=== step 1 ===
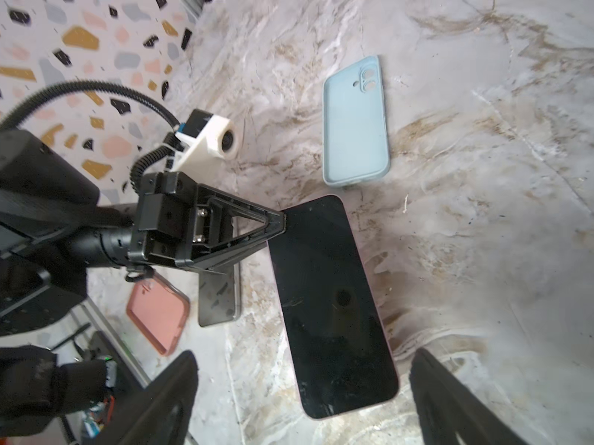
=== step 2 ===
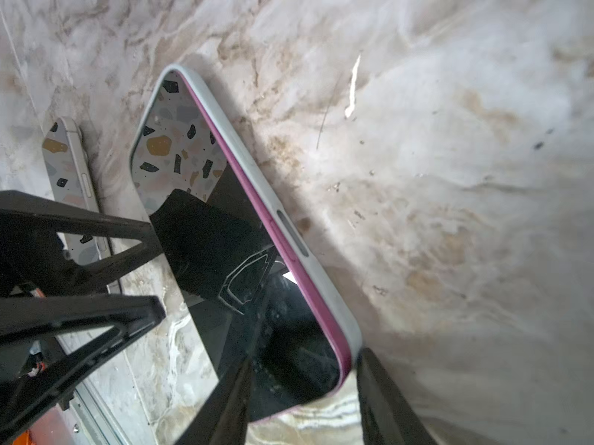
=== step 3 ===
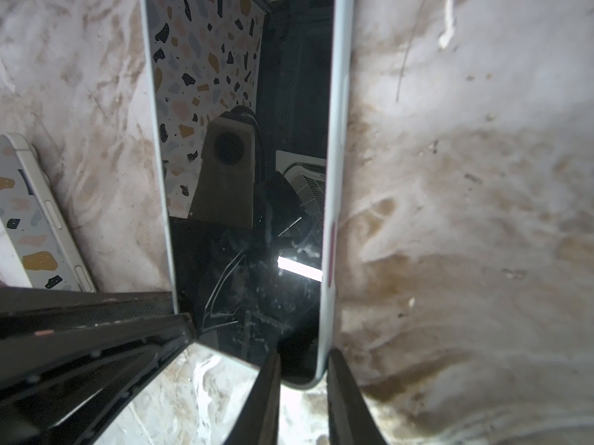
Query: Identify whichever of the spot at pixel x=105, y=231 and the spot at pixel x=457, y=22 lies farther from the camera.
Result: The spot at pixel x=105, y=231.
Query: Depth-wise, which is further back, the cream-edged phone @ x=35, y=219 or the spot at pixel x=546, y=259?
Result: the cream-edged phone @ x=35, y=219
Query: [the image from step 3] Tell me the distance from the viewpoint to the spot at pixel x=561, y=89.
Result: I'd estimate 5.5 centimeters.
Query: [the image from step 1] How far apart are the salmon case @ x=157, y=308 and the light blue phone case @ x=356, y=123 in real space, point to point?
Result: Best guess: 38.2 centimeters.
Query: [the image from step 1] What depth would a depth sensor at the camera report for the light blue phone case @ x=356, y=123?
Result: Around 29.2 centimeters.
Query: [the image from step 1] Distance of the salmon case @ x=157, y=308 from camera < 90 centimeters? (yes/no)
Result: yes
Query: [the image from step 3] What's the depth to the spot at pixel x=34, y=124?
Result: It's about 16.0 centimeters away.
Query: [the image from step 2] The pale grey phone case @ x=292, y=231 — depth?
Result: It's roughly 10.0 centimeters from the lens.
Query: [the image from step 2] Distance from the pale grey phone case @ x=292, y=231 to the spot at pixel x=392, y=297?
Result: Approximately 4.3 centimeters.
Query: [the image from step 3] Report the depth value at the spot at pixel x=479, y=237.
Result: The spot at pixel x=479, y=237 sits about 6.7 centimeters away.
